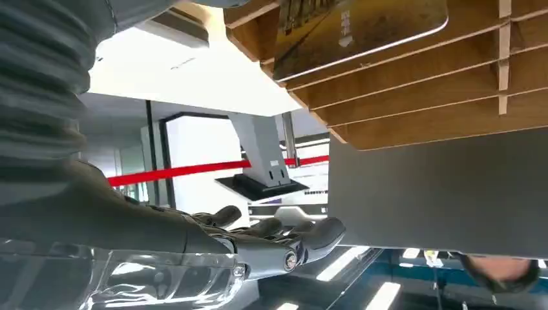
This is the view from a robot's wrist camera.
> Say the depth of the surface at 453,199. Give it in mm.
It's about 260mm away.
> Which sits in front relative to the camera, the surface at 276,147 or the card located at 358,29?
That's the card located at 358,29.
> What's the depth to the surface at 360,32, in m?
Its depth is about 0.085m.
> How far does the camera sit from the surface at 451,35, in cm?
Close to 12.1cm.
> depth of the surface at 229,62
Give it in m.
That's 0.366m.
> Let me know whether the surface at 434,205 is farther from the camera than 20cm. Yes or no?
Yes
